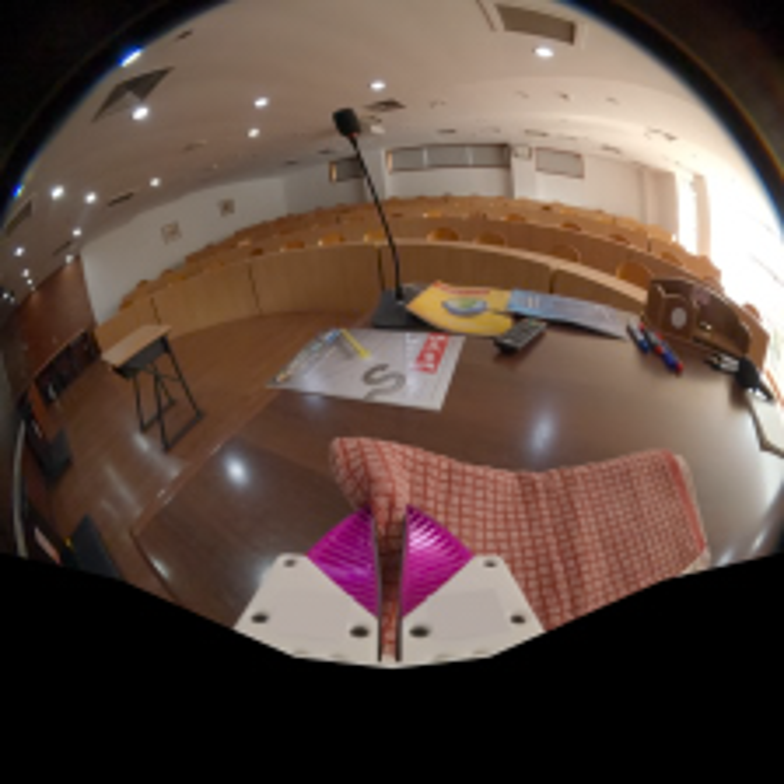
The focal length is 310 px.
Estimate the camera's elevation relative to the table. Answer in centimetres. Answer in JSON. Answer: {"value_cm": 24.6}
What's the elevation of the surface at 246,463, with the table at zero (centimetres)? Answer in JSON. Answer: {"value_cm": 0.0}
